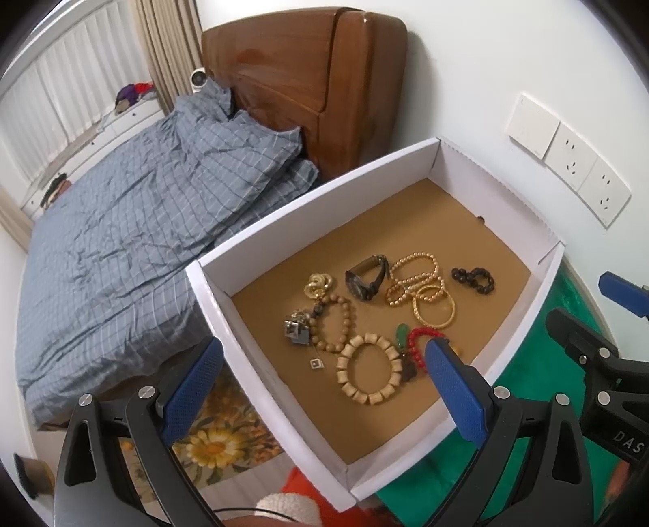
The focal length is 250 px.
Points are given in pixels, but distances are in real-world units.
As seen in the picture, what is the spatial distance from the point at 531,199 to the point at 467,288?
0.782 ft

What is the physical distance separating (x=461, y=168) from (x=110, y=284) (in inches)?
45.04

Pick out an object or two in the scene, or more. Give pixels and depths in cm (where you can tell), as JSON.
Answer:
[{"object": "brown bead bracelet", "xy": [335, 324]}, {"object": "dark watch", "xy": [365, 278]}, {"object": "white box", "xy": [284, 221], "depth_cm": 31.5}, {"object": "wooden headboard", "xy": [321, 81], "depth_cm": 48.4}, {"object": "black bead bracelet", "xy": [473, 280]}, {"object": "chunky wooden bracelet", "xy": [368, 375]}]

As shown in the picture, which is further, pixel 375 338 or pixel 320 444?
pixel 375 338

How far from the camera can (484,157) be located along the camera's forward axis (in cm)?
39.3

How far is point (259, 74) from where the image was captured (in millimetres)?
735

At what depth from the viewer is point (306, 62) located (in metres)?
0.483

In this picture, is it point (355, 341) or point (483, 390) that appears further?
point (355, 341)

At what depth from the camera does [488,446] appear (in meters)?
0.043

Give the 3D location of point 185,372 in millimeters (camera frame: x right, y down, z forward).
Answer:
(-51, 38, 77)

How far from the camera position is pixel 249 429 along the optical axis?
0.896 meters

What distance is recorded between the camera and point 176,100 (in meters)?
1.262

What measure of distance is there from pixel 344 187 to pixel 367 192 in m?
0.063

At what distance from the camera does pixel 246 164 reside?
74.4 cm

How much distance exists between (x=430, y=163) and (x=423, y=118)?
0.147 meters

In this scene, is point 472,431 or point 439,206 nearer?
point 472,431

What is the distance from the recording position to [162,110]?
6.279ft

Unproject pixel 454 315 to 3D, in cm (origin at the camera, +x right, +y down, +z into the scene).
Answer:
(19.2, 6.8, 32.5)
